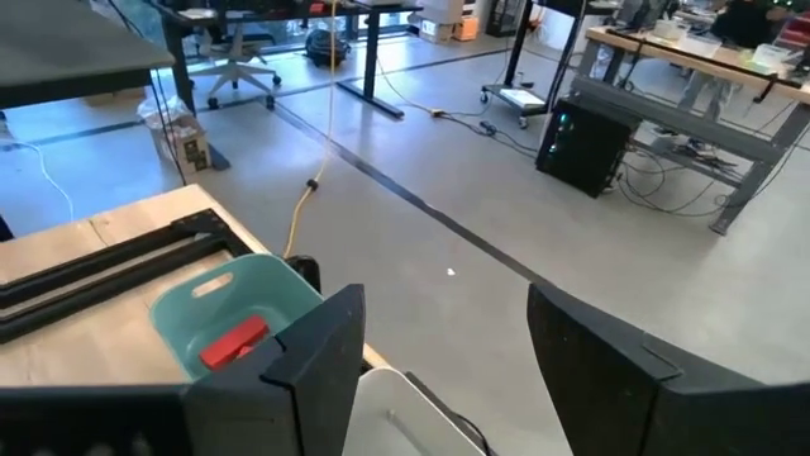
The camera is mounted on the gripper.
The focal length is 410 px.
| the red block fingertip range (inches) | 17.1 |
